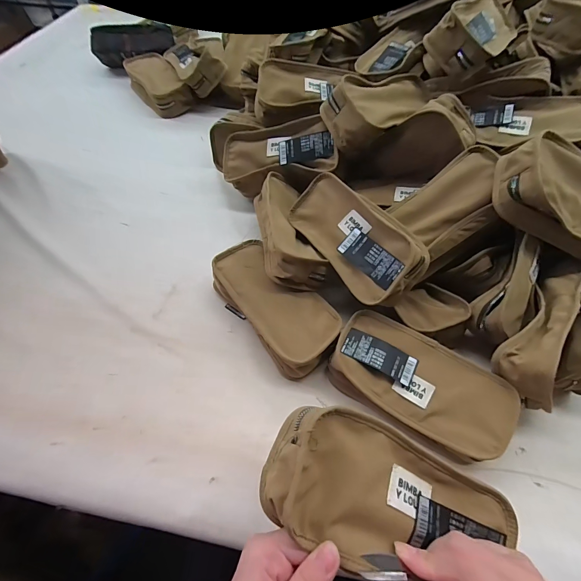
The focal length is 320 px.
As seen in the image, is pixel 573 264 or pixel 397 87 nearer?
pixel 573 264

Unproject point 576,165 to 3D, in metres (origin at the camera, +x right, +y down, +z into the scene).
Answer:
(0.306, -0.133, 0.342)

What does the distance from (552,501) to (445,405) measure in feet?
0.452

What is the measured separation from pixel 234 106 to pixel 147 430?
0.681 meters

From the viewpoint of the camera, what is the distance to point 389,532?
8.62 inches

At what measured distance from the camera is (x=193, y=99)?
0.689 metres

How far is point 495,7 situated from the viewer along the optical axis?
1.688ft

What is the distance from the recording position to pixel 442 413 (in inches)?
13.11

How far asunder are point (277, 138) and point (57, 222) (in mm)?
370

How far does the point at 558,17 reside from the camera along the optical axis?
0.489 metres

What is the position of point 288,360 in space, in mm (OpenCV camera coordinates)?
(-2, 78, 355)

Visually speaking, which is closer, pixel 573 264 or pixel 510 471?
pixel 510 471

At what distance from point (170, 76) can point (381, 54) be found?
0.432 metres

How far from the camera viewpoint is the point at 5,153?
0.593m

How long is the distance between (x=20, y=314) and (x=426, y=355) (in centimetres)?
52.9

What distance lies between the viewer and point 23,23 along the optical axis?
1.892 metres

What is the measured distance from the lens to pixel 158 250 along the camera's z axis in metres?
0.494

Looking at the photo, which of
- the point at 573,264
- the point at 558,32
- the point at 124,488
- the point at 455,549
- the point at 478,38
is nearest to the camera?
the point at 455,549

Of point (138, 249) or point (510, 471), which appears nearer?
point (510, 471)

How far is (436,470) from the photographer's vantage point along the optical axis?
9.57 inches

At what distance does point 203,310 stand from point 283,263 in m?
0.143

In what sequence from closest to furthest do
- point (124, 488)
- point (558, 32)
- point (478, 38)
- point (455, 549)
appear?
point (455, 549)
point (124, 488)
point (478, 38)
point (558, 32)

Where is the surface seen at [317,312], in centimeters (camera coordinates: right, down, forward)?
(3.3, 2.6, 38.9)
